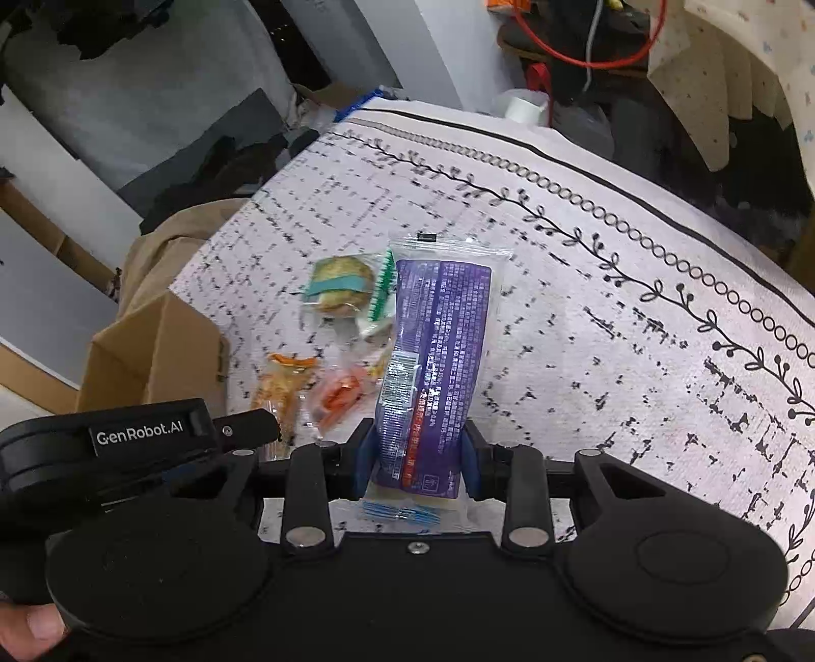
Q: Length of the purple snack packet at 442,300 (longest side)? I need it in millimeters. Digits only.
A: 89
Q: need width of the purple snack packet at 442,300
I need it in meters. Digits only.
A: 0.033
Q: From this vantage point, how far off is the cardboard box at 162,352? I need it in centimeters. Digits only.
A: 26.3
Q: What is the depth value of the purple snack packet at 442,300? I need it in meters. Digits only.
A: 0.144
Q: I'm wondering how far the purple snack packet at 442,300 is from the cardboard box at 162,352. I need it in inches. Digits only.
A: 9.9
